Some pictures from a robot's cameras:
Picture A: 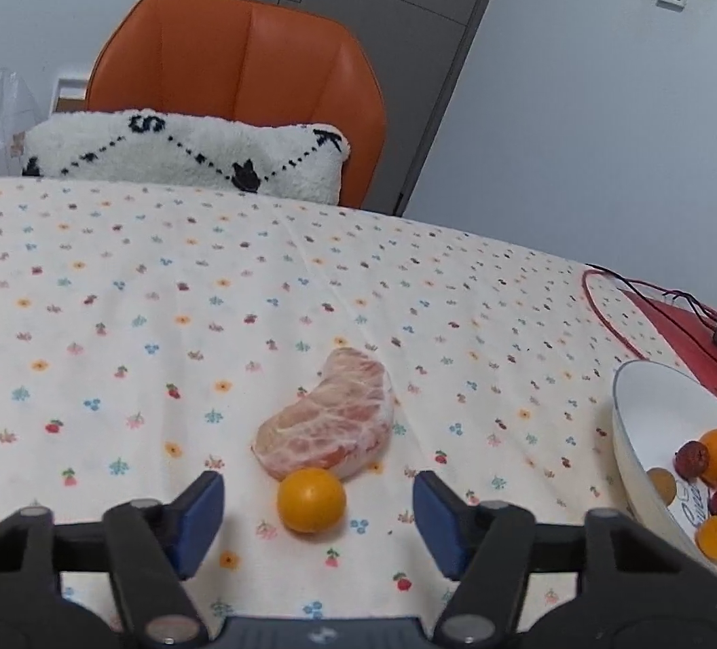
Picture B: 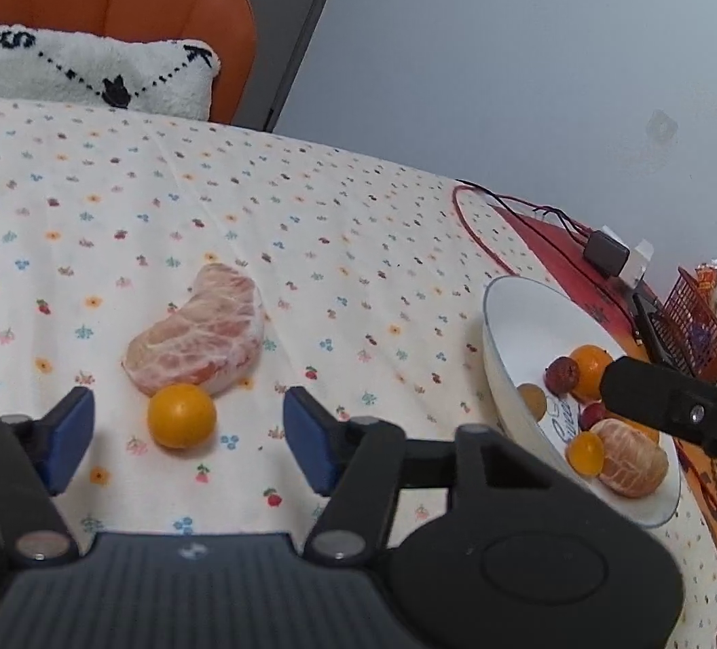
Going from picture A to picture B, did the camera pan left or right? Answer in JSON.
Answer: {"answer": "right"}
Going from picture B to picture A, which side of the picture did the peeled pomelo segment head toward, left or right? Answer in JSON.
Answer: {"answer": "right"}
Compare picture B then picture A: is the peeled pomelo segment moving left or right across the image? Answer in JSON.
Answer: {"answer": "right"}
